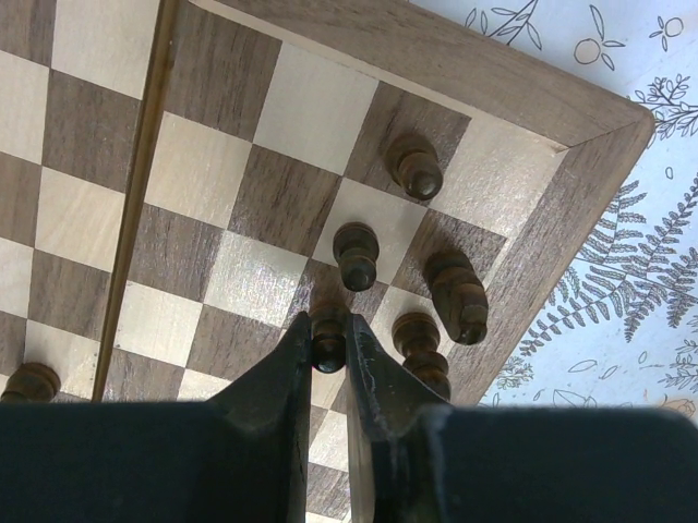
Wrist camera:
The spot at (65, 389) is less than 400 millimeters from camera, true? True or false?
true
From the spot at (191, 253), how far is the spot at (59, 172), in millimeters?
48 millimeters
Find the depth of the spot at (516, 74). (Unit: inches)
5.5 inches
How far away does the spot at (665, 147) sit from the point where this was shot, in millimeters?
174 millimeters
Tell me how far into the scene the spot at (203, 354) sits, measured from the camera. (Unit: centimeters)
17.8 centimeters
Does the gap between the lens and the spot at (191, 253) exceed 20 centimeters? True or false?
false
